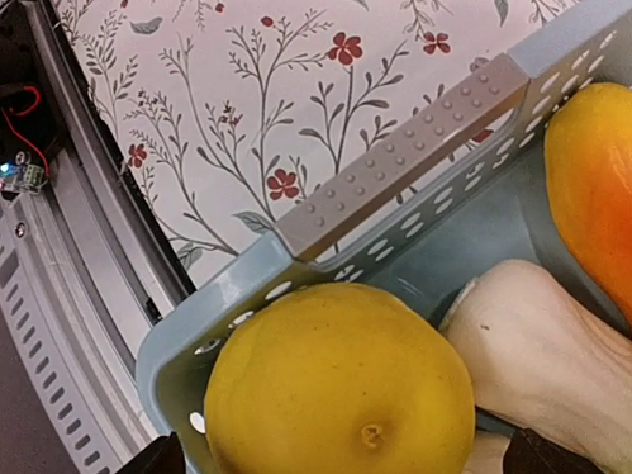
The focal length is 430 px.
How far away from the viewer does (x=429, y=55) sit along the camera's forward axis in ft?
0.637

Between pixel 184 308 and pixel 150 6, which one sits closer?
pixel 184 308

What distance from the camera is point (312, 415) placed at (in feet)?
0.285

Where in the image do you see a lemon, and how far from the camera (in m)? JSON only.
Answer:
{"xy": [340, 411], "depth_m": 0.086}

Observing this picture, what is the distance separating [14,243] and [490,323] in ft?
0.949

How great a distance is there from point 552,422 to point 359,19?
8.00 inches

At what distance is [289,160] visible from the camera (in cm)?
20.4

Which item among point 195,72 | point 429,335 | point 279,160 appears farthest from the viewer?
point 195,72

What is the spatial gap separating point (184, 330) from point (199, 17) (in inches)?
7.89

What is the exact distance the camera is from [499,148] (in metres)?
0.141

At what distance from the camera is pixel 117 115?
237 mm

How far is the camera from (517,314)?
4.62 inches

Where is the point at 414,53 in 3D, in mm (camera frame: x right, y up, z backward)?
(48, 90, -196)

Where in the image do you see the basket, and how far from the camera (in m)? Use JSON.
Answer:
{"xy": [400, 159], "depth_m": 0.105}

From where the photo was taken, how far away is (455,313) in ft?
0.430

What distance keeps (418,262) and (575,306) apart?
7.0cm

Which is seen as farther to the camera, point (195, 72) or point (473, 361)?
point (195, 72)

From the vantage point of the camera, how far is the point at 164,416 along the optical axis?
0.114m

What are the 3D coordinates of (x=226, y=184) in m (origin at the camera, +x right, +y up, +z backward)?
(-0.045, 0.026, -0.211)
